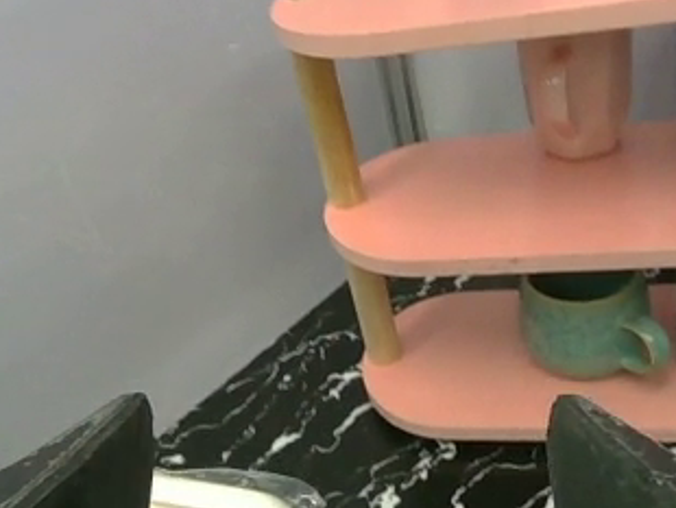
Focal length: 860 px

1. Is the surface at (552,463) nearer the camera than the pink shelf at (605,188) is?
yes
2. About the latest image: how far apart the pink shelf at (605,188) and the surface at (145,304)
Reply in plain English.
They're about 428 millimeters apart.
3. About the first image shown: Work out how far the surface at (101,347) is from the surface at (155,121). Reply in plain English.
I get 211 millimeters.
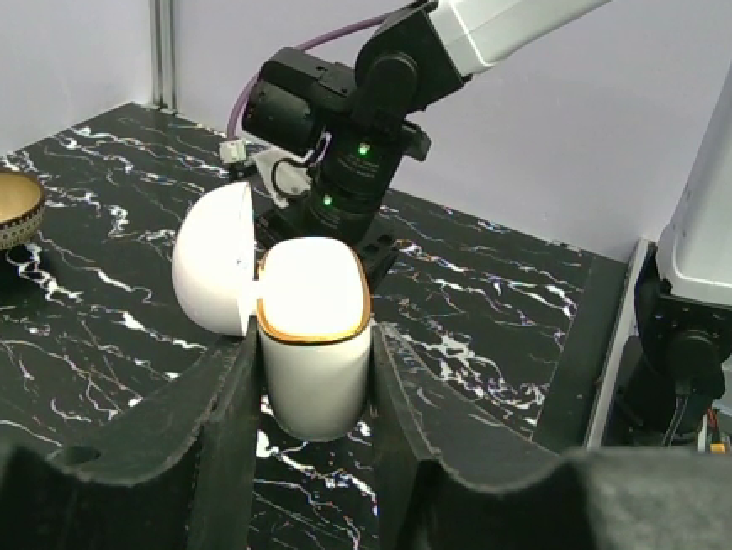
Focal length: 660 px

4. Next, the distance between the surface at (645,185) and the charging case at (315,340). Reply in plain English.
~768 millimeters
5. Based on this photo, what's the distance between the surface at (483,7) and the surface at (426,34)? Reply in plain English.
I'd say 38 millimeters.
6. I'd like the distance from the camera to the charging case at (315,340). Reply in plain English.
The depth is 123 millimeters.
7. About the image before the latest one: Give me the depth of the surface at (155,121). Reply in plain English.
I'd say 766 millimeters.
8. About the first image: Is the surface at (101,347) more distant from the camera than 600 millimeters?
yes
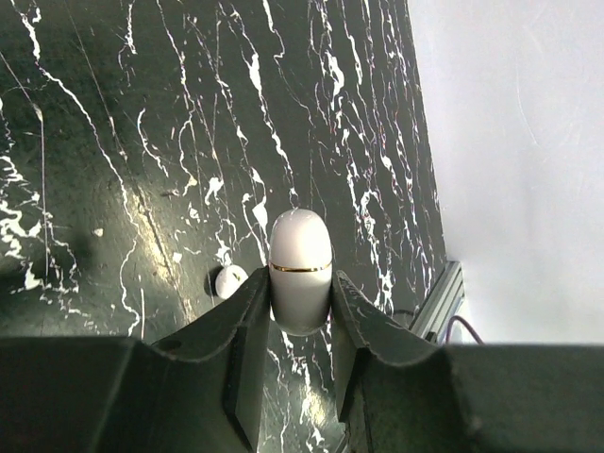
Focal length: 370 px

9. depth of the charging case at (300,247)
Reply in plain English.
124 millimeters from the camera.
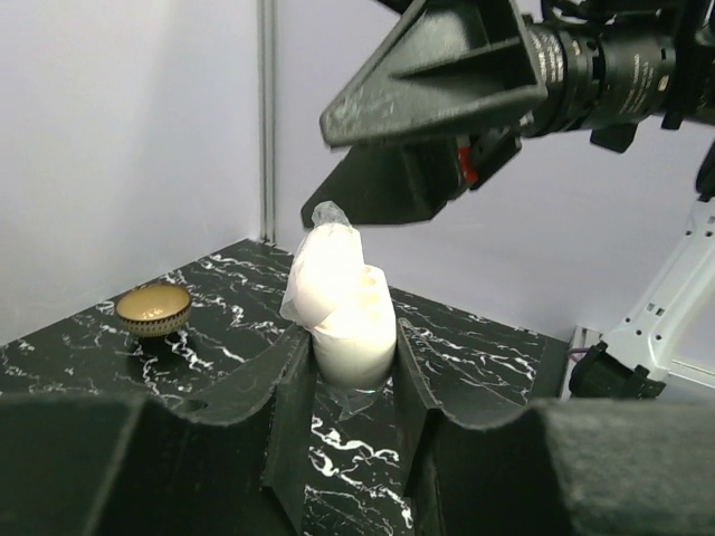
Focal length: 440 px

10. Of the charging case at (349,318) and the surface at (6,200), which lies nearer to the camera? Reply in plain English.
Should be the charging case at (349,318).
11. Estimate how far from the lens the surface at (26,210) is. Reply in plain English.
About 619 millimeters.
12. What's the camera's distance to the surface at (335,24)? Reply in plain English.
That's 832 millimeters.
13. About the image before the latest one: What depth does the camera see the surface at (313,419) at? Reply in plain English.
Its depth is about 335 millimeters.
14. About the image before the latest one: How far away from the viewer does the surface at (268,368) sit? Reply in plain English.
I'd say 289 millimeters.
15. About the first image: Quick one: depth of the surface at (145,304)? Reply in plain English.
I'd say 804 millimeters.
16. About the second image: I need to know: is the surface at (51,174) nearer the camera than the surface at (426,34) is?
no
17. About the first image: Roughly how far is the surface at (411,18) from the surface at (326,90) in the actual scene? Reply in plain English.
It comes to 123 millimeters.
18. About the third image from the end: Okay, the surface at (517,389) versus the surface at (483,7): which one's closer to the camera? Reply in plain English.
the surface at (483,7)
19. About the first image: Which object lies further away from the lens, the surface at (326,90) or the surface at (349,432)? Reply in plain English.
The surface at (349,432) lies farther out.
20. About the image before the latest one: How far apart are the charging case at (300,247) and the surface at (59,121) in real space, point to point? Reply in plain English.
That's roughly 140 millimeters.
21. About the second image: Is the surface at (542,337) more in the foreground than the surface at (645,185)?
yes
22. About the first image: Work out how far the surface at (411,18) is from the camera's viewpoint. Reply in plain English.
Estimated at 513 millimeters.
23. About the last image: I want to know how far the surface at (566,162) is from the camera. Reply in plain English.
Looks like 728 millimeters.
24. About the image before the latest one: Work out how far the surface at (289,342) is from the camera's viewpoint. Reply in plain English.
Depth: 310 millimeters.
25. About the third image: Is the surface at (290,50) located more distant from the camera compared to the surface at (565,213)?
no
